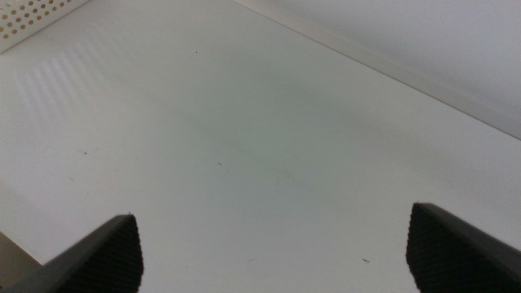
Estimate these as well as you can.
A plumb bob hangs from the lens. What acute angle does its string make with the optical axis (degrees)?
About 30 deg

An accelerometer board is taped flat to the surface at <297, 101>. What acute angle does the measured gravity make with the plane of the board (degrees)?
About 90 deg

